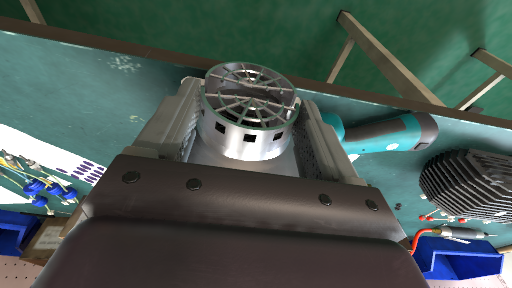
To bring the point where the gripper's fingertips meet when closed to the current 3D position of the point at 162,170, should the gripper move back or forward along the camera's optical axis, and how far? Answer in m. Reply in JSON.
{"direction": "back", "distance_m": 0.089}

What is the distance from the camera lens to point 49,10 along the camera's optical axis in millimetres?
912

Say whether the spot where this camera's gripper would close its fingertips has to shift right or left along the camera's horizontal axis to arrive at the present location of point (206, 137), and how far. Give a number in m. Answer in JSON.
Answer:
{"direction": "left", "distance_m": 0.031}

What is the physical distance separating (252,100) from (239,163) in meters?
0.046

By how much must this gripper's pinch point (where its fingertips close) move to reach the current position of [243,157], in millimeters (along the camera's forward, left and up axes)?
(-11, 4, -38)

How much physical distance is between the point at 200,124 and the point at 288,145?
0.070 metres

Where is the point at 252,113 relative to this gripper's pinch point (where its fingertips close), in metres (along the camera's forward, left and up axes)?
(0.098, 0.000, 0.009)

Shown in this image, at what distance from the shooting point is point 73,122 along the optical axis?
29.2 centimetres

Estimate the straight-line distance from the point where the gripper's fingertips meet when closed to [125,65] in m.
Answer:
0.176

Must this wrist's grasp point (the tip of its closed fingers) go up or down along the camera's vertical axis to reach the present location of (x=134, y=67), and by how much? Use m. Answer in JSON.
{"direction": "up", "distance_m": 0.060}

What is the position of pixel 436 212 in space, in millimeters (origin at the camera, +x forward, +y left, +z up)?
(547, -495, -188)

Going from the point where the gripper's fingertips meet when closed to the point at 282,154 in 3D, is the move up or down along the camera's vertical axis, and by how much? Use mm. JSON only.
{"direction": "down", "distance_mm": 37}

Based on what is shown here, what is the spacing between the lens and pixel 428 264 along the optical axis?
0.665 m

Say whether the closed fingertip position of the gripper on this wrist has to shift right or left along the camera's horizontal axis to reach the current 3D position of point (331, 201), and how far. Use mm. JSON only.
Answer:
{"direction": "right", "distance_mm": 30}

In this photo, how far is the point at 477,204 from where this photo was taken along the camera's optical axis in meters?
0.295

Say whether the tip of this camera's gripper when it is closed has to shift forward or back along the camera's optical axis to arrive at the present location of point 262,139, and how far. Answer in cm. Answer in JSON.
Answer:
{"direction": "back", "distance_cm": 2.1}

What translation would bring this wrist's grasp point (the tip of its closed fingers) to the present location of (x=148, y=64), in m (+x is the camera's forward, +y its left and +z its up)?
(0.077, 0.118, 0.062)

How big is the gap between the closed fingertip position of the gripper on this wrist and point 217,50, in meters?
1.033

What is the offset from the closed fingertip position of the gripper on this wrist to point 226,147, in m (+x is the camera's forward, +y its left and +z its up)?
(-0.014, 0.016, -0.031)

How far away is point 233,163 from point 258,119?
0.116 feet
